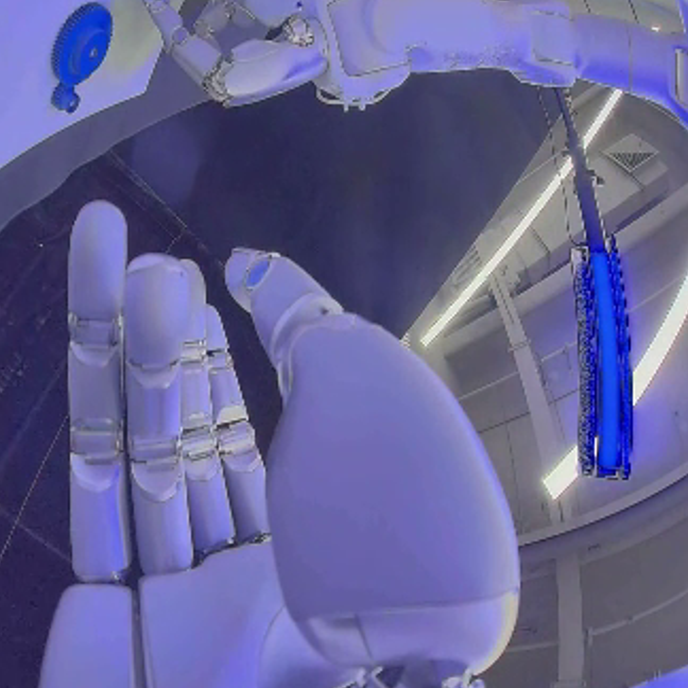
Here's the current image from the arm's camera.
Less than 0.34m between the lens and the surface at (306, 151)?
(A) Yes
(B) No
(B) No

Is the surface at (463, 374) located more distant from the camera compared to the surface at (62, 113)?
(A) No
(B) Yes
(B) Yes

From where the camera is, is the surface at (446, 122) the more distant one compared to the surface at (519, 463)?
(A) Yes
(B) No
(B) No

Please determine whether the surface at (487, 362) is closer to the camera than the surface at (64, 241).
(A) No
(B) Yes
(A) No

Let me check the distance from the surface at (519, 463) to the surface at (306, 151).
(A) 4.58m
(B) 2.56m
(B) 2.56m

